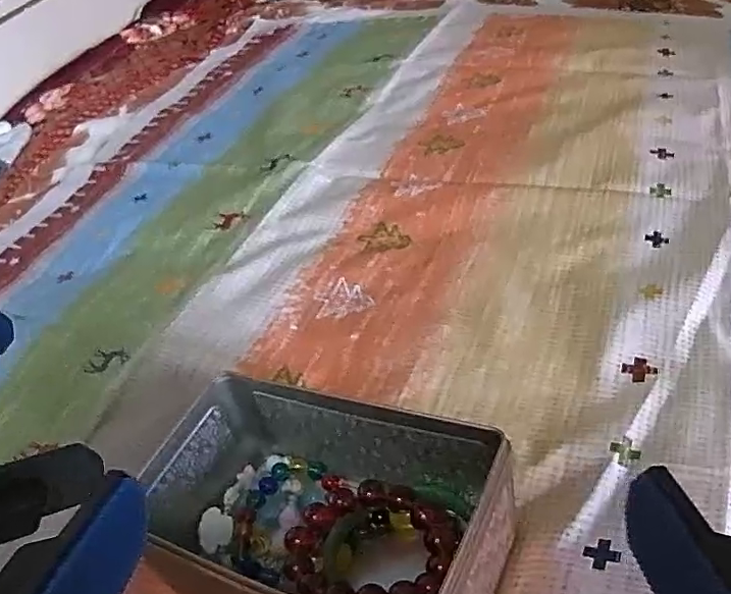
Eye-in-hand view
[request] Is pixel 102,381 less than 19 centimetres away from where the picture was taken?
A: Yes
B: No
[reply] B
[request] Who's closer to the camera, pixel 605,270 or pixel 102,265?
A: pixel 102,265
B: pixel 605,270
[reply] B
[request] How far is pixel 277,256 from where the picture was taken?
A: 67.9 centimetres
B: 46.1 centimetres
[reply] B
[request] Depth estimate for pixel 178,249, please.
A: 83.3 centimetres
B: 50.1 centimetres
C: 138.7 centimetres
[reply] B
